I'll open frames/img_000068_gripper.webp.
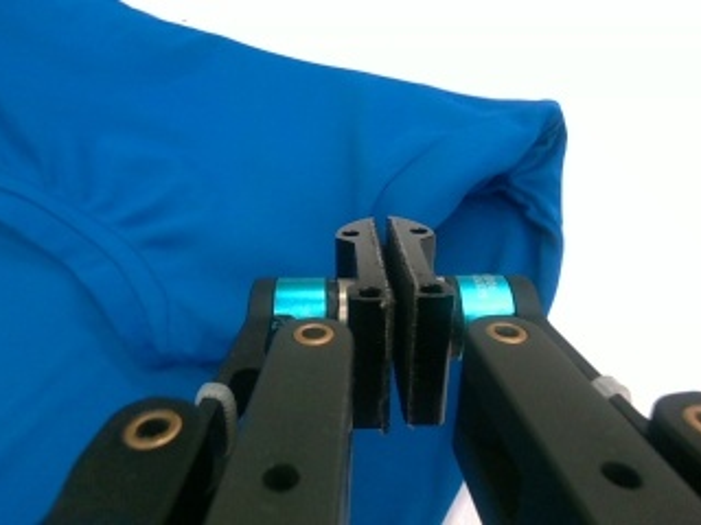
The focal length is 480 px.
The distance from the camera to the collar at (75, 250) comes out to 18.3 cm.
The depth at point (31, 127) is 20.9 cm.
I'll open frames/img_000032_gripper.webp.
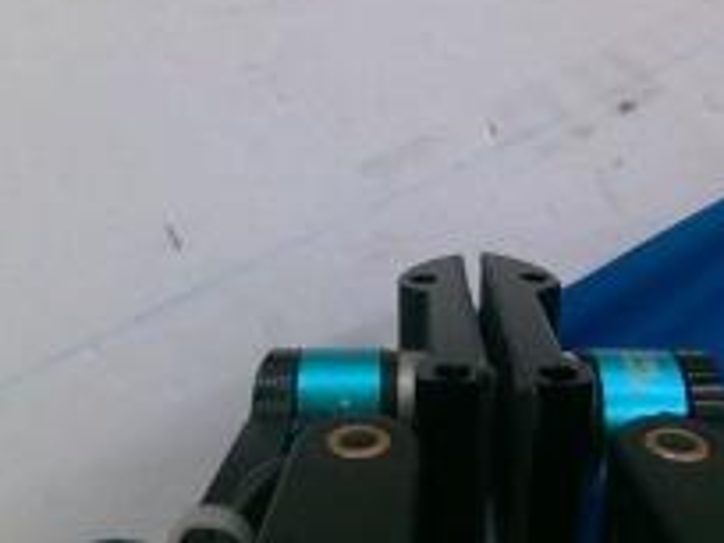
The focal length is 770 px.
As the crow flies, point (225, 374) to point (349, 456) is 5.8 cm.
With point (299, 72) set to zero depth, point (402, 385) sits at -7.6 cm.
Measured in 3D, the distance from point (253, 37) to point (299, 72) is 1.4 cm.
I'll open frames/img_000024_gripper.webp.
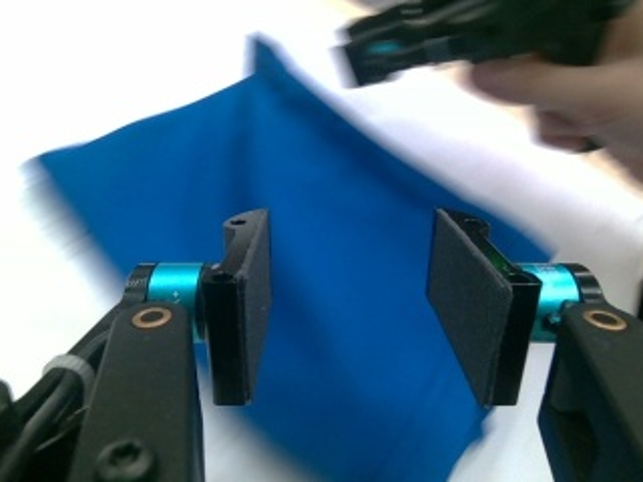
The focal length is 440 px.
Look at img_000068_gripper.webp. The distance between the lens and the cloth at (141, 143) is 20.2 cm.
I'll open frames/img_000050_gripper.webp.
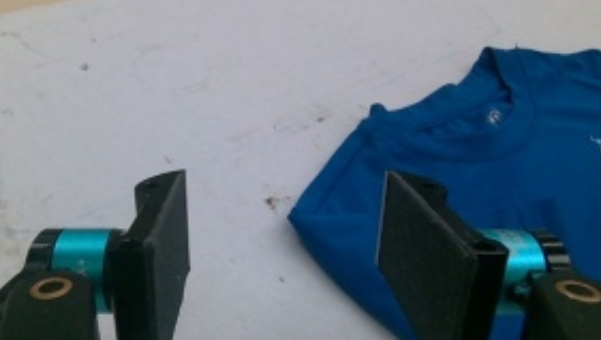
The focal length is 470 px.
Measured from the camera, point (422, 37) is 38.1 cm away.
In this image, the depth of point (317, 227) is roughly 20.3 cm.
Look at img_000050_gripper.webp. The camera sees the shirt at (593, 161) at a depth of 29.2 cm.
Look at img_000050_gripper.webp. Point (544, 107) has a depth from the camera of 32.4 cm.
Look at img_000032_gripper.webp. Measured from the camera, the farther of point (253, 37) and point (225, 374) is point (253, 37).
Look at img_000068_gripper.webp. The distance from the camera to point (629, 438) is 5.3 cm.
